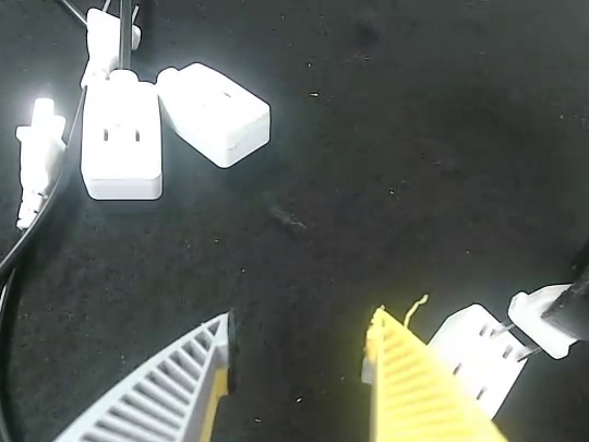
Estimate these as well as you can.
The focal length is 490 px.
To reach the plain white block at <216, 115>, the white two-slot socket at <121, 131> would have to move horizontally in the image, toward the right.
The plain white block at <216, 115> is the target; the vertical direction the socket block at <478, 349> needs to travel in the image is up.
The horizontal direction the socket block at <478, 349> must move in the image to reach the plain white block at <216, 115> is left.
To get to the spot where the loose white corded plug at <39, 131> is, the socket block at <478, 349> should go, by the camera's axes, 17 centimetres left, 9 centimetres up and 2 centimetres forward.
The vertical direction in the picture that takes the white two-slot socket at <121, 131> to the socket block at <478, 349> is down.
